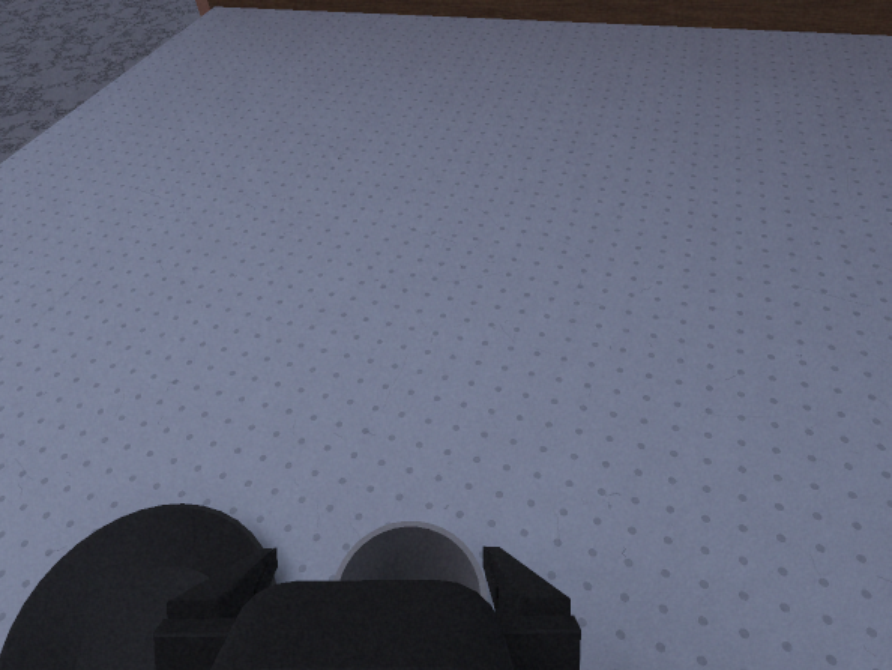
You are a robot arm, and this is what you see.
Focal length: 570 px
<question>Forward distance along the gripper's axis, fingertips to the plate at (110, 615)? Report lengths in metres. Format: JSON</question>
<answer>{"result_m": 0.174}</answer>
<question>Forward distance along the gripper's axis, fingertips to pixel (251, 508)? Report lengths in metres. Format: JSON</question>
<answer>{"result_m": 0.223}</answer>
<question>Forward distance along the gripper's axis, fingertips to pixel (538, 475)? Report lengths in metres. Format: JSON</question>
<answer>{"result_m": 0.222}</answer>
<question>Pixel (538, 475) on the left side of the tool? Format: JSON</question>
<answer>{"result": false}</answer>
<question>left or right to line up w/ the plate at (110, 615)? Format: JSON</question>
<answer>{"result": "left"}</answer>
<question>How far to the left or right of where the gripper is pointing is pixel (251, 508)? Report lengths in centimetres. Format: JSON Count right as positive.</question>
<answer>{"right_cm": -10.1}</answer>
